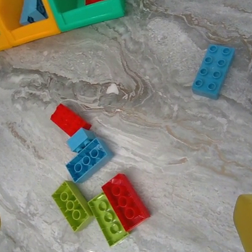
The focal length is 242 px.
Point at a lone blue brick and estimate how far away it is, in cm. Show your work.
Position in the image: (213, 71)
Edge pixels: (203, 96), (222, 46)
Apparent size = sqrt((222 - 203)**2 + (96 - 46)**2) = 53 px
True size ~ 6.7 cm
Depth = focal length * true size / apparent size = 242 * 6.7 / 53 = 30.6 cm
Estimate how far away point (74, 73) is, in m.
0.421
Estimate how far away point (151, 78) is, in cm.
35.2
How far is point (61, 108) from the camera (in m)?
0.386
